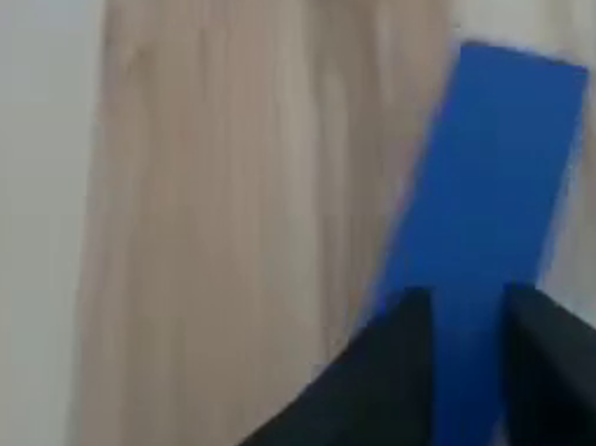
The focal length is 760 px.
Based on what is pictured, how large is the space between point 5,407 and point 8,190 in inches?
1.62

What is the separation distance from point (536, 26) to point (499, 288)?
6.5 centimetres

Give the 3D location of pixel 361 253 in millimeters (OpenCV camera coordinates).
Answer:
(12, 5, 134)

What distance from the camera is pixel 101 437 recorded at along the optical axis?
0.433ft

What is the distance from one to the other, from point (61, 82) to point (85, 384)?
0.061 metres

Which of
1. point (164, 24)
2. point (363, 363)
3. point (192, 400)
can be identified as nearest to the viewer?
point (363, 363)

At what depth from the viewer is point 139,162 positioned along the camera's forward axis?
5.86 inches

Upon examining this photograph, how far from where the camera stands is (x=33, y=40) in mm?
163

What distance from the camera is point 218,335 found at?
0.439 ft

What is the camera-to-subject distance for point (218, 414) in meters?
0.129

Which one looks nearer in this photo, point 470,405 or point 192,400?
point 470,405

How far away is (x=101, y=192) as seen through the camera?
0.486 feet

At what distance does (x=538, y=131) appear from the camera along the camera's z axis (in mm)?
114

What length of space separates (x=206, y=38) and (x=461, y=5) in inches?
2.05

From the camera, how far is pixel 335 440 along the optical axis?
6.4 cm

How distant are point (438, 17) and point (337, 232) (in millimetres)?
49

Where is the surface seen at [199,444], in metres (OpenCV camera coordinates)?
(-0.015, 0.036, 0.128)

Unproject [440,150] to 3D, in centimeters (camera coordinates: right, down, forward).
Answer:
(2.2, -1.1, 11.4)

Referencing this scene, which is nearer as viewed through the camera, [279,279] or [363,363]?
[363,363]

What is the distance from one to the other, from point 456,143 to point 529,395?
0.044 meters

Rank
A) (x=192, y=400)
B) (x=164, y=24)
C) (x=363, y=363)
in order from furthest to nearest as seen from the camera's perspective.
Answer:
1. (x=164, y=24)
2. (x=192, y=400)
3. (x=363, y=363)

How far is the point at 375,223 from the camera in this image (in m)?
0.135

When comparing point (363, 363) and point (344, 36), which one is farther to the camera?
point (344, 36)
